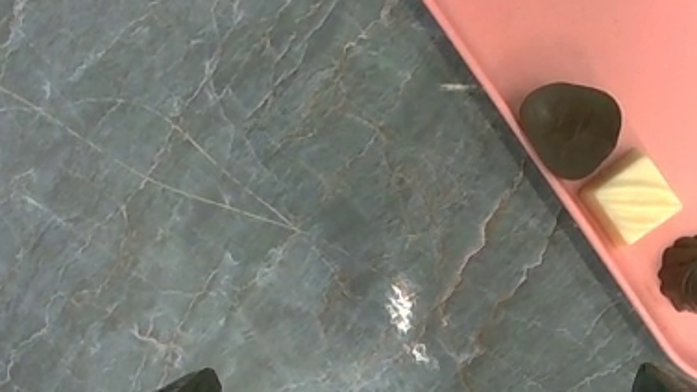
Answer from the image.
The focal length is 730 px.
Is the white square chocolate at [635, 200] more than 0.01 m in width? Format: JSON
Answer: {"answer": true}
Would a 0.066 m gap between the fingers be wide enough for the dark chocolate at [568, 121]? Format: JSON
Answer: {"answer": true}
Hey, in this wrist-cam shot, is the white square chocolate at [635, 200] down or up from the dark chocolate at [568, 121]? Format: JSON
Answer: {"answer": "down"}
